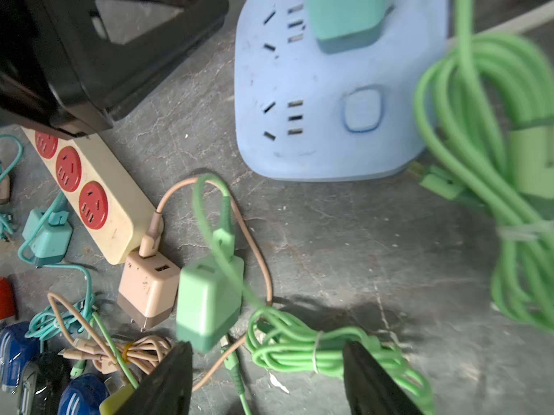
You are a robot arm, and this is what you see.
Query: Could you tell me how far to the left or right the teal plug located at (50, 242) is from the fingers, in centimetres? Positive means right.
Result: -22.9
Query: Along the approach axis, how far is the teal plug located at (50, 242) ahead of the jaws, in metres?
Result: 0.150
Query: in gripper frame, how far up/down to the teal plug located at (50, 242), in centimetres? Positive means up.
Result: -4.9
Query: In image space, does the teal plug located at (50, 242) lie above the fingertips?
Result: yes
